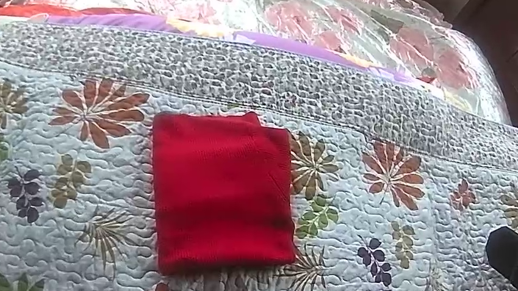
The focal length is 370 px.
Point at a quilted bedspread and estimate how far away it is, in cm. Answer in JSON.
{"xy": [9, 189], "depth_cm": 54.3}
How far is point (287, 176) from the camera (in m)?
0.63
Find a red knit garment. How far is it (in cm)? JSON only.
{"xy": [219, 170], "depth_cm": 60.1}
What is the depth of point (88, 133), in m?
0.62
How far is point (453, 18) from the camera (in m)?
1.66
